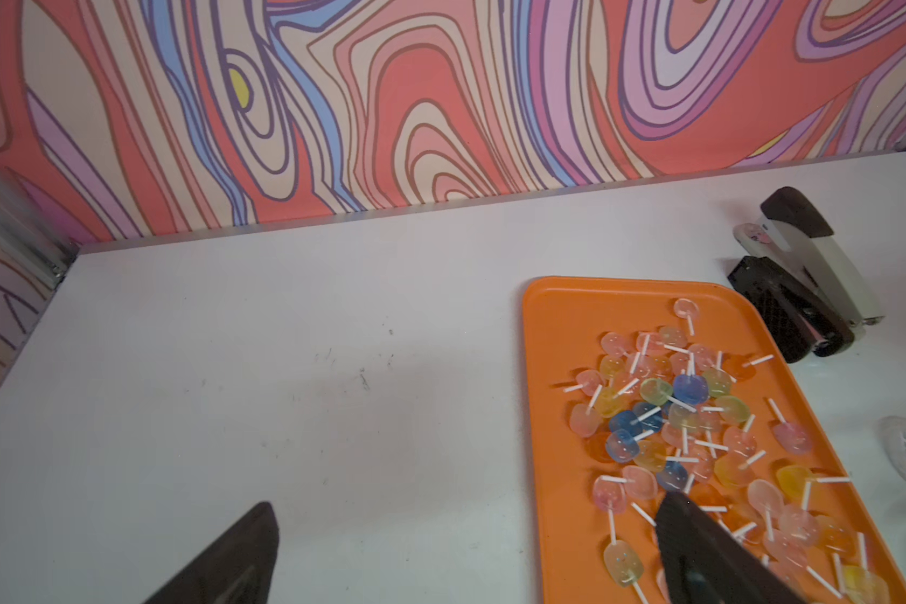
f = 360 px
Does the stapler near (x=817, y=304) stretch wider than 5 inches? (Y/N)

N

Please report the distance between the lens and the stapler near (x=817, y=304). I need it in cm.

32.9

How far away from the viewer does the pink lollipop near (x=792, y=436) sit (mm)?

281

